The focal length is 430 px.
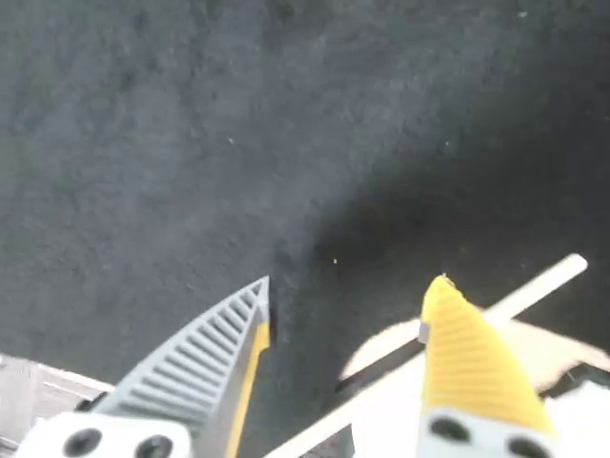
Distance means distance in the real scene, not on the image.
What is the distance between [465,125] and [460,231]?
0.04m

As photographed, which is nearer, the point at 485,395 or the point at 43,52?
the point at 485,395

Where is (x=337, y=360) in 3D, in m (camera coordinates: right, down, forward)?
(0.018, 0.056, 0.178)

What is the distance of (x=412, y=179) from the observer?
14.7 centimetres

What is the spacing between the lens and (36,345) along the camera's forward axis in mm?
192

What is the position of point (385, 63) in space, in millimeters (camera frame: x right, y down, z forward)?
(28, -49, 134)

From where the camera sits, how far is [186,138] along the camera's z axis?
5.91 inches

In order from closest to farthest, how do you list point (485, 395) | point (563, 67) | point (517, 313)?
point (485, 395) → point (563, 67) → point (517, 313)

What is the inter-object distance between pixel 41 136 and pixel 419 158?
133 mm

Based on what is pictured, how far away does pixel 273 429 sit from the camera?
7.68 inches

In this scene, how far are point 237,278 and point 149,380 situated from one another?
0.08 metres

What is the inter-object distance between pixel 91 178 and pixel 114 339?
0.07m

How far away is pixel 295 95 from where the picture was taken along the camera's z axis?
0.14 metres

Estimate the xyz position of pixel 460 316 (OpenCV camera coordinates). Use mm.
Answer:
(41, 23, 108)

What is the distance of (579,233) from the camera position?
14.7 centimetres

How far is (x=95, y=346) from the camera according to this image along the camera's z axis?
18.9 cm

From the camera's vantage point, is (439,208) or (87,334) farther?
(87,334)

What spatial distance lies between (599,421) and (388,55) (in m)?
0.16

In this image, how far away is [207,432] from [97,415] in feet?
0.06

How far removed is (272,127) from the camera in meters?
0.14

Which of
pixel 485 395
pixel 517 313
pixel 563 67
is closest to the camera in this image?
pixel 485 395

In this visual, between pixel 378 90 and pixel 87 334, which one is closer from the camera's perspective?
pixel 378 90

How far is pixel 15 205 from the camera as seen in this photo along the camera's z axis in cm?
16.8
